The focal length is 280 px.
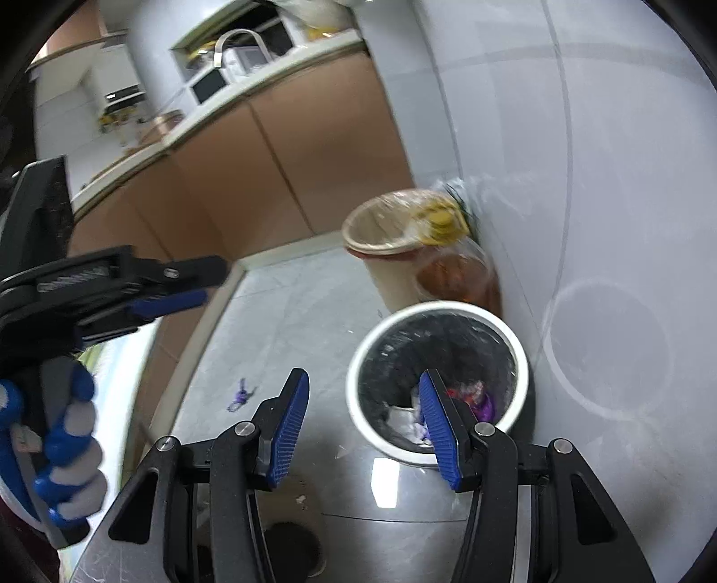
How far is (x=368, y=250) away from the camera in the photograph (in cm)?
58.2

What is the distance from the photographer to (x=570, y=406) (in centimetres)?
19.4

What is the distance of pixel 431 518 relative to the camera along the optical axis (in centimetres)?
40.6

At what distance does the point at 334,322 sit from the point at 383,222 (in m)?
0.340

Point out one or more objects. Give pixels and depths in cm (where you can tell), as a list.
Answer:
- wrappers [477, 397]: 43.9 cm
- bin [448, 307]: 41.5 cm
- small purple scrap [240, 395]: 77.0 cm
- floor drain [291, 547]

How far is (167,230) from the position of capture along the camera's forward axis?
860 millimetres

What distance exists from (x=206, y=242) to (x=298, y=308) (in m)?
0.558

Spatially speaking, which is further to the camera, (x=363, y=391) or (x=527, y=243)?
(x=363, y=391)

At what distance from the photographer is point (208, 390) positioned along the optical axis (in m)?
0.830

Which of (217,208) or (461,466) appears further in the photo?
(217,208)

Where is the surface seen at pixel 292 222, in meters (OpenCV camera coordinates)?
(-0.297, -0.345, 1.085)

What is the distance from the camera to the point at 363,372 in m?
0.398

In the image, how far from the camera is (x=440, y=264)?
1.805 ft

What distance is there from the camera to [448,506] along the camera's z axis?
0.412 metres

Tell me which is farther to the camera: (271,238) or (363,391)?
(271,238)

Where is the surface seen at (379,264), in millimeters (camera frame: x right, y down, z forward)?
(34, -93, 616)

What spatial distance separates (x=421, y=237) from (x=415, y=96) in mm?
418

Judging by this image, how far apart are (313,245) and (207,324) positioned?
0.570 metres
